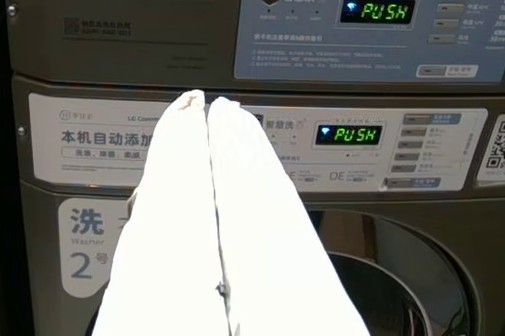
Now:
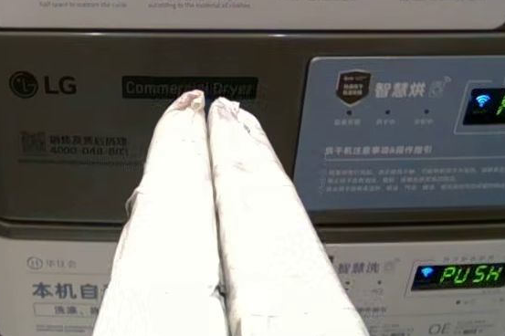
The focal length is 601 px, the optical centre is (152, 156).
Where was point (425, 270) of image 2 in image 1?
[323, 129]
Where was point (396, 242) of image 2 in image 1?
[304, 106]
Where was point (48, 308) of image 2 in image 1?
[71, 151]
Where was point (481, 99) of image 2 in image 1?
[350, 5]
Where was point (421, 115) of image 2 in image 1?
[313, 14]
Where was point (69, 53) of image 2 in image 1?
out of view
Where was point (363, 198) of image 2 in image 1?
[280, 72]
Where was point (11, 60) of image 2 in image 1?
out of view
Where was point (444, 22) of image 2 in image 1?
out of view
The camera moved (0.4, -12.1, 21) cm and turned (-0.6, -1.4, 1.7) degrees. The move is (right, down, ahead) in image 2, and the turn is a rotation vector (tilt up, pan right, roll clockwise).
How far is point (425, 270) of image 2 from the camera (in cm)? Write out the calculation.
Same point in image 1: (323, 129)
Lens distortion: small
Corrected for the turn = (323, 129) rotated by (0.6, 1.4, -1.7) degrees = (338, 117)
Disparity in y = 117 − 270 = -153 px
Pixels from centre = 117 − 156 = -39 px
Depth = (focal length × move down − pixels from centre × move ahead) / disparity = (601 × (-12.1) − (-39) × 21) / (-153) = (-7272.1 − (-819)) / (-153) = -6453.1 / (-153) = 42.2 cm
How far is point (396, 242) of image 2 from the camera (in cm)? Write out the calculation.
Same point in image 1: (304, 106)
Lens distortion: small
Corrected for the turn = (304, 106) rotated by (0.6, 1.4, -1.7) degrees = (318, 95)
Disparity in y = 95 − 242 = -147 px
Pixels from centre = 95 − 156 = -61 px
Depth = (focal length × move down − pixels from centre × move ahead) / disparity = (601 × (-12.1) − (-61) × 21) / (-147) = (-7272.1 − (-1281)) / (-147) = -5991.1 / (-147) = 40.8 cm
